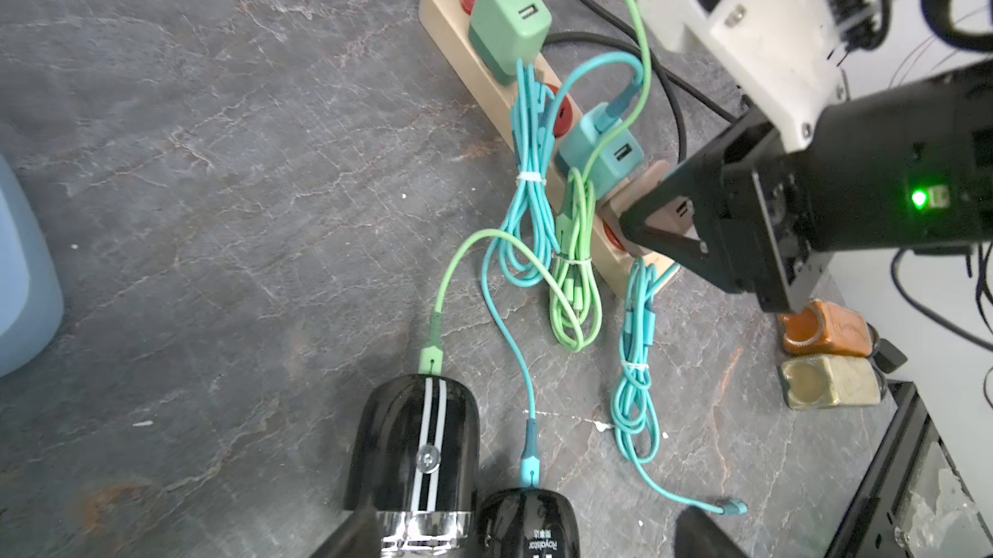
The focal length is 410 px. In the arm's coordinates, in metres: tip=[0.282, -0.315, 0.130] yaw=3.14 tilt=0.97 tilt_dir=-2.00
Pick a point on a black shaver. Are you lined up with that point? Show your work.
Black shaver: at (414, 454)
Where the gripper would land if it went straight down: (415, 495)
Gap right in the picture ≈ -0.002 m
Gap up in the picture ≈ 0.014 m
Picture right, in the arm's axes = (cos(yaw), sin(yaw)) = (cos(3.14), sin(3.14)) = (-1.000, 0.002)
Picture up, in the arm's axes = (-sin(yaw), cos(yaw)) = (-0.002, -1.000)
Move = gap right * picture right + gap up * picture up = -0.002 * (-1.000, 0.002) + 0.014 * (-0.002, -1.000) = (0.002, -0.014) m
Target = tip + move = (0.282, -0.315) + (0.002, -0.014) = (0.284, -0.329) m
Distance to move = sqrt(0.002^2 + (-0.014)^2) = 0.014 m
Lined up (within 0.02 m)? 0.014 < 0.02, so yes
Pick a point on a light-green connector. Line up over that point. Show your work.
Light-green connector: at (511, 16)
Where the gripper would land if it went straight down: (415, 495)
Gap right in the picture ≈ 0.016 m
Gap up in the picture ≈ 0.218 m
Picture right, in the arm's axes = (cos(yaw), sin(yaw)) = (cos(3.14), sin(3.14)) = (-1.000, 0.002)
Picture up, in the arm's axes = (-sin(yaw), cos(yaw)) = (-0.002, -1.000)
Move = gap right * picture right + gap up * picture up = 0.016 * (-1.000, 0.002) + 0.218 * (-0.002, -1.000) = (-0.016, -0.218) m
Target = tip + move = (0.282, -0.315) + (-0.016, -0.218) = (0.266, -0.533) m
Distance to move = sqrt((-0.016)^2 + (-0.218)^2) = 0.219 m
Lined up to begin with (within 0.02 m)? 0.219 >= 0.02, so no
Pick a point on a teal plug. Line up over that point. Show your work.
Teal plug: at (621, 155)
Where the gripper would land if it went straight down: (415, 495)
Gap right in the picture ≈ 0.089 m
Gap up in the picture ≈ 0.164 m
Picture right, in the arm's axes = (cos(yaw), sin(yaw)) = (cos(3.14), sin(3.14)) = (-1.000, 0.002)
Picture up, in the arm's axes = (-sin(yaw), cos(yaw)) = (-0.002, -1.000)
Move = gap right * picture right + gap up * picture up = 0.089 * (-1.000, 0.002) + 0.164 * (-0.002, -1.000) = (-0.089, -0.164) m
Target = tip + move = (0.282, -0.315) + (-0.089, -0.164) = (0.193, -0.479) m
Distance to move = sqrt((-0.089)^2 + (-0.164)^2) = 0.187 m
Lined up to begin with (within 0.02 m)? 0.187 >= 0.02, so no
